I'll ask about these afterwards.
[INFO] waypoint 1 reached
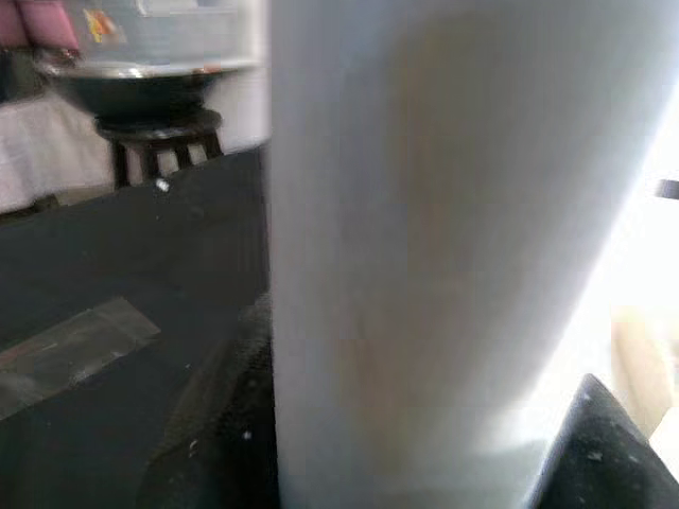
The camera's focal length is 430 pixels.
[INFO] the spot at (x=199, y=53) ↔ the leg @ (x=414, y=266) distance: 0.88 m
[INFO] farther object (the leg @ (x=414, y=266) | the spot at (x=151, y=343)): the spot at (x=151, y=343)
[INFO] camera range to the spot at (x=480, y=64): 0.05 m
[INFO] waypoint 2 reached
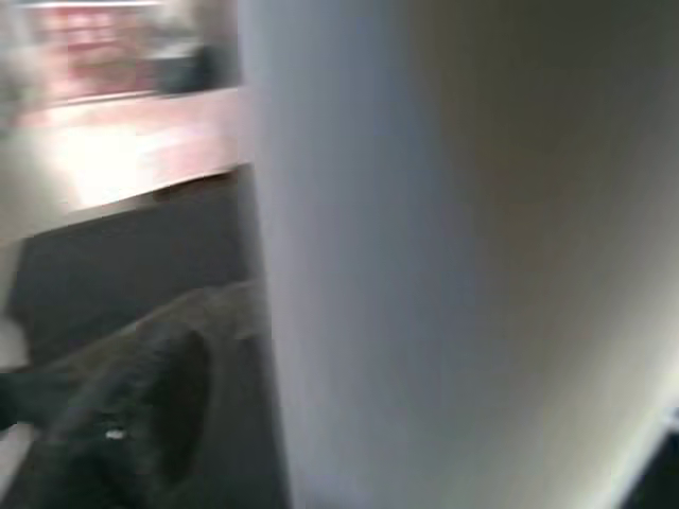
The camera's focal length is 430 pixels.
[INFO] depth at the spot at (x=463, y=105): 0.10 m
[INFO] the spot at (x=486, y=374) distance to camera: 0.07 m
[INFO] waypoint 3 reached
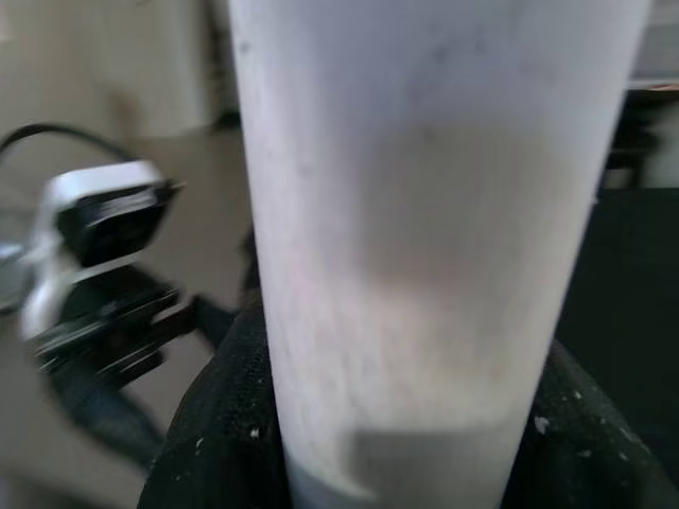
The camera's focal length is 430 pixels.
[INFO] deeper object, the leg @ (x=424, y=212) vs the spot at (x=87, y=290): the spot at (x=87, y=290)
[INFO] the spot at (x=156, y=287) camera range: 0.21 m
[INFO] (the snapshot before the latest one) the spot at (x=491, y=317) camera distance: 0.08 m
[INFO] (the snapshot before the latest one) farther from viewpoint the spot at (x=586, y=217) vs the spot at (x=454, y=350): the spot at (x=586, y=217)
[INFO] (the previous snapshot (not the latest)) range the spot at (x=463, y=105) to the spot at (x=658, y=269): 0.08 m
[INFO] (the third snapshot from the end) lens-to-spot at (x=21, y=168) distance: 0.72 m
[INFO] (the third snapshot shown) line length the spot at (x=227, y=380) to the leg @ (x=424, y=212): 0.04 m
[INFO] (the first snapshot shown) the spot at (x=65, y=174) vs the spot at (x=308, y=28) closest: the spot at (x=308, y=28)
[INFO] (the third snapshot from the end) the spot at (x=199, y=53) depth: 0.80 m
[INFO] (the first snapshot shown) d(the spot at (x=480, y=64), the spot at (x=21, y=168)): 0.88 m
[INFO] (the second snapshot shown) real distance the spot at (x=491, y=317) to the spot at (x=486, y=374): 0.01 m
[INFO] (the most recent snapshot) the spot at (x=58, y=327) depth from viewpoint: 0.19 m
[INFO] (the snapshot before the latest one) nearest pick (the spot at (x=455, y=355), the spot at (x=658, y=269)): the spot at (x=455, y=355)
